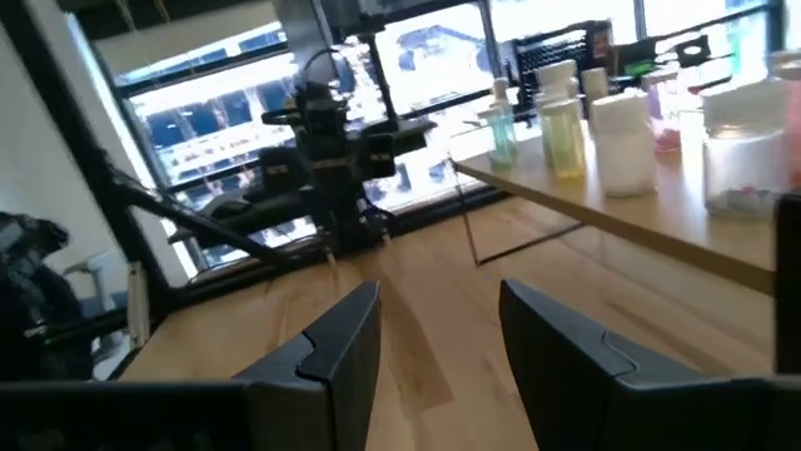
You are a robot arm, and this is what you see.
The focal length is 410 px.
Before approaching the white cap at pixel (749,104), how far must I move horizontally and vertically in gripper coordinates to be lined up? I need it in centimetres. right: 14.5 centimetres, up: 4.3 centimetres
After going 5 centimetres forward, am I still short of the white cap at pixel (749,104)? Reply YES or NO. YES
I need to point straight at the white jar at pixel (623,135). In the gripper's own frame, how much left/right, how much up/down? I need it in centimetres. right: 12.3 centimetres, up: 2.0 centimetres
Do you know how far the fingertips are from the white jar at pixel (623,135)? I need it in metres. 0.201 metres
